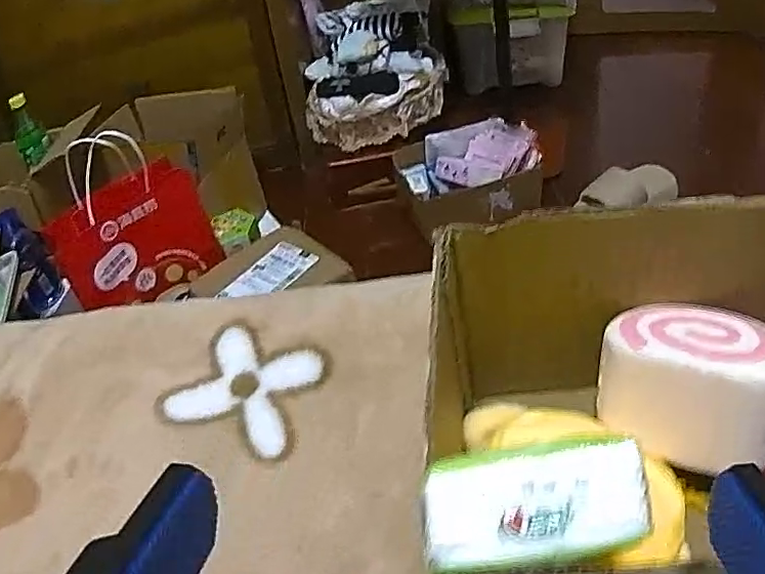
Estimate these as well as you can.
### Is the right half of the image free of the green pack?
a: yes
b: no
b: no

### Does moving the pink swirl roll to the image centre require decreasing its x-coordinate?
a: yes
b: no
a: yes

### If the photo were rotated 180 degrees, which side of the green pack would the pink swirl roll be on, right or left?
a: left
b: right
a: left

### In 'the pink swirl roll is ___ the camera than the green pack', which phrase, closer to or farther from, would make the sentence wrong?
a: farther from
b: closer to
b: closer to

### From which side should air be blown at the cardboard box at x=524, y=282 to move it away from the photo's middle, left or right?
a: right
b: left
b: left

